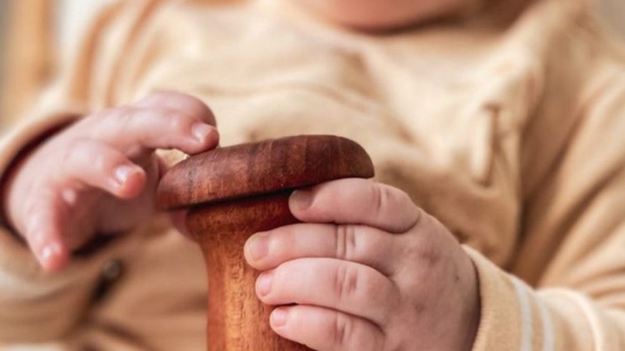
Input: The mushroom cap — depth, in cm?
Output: 33.7 centimeters
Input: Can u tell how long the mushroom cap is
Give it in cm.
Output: 5.1 centimeters
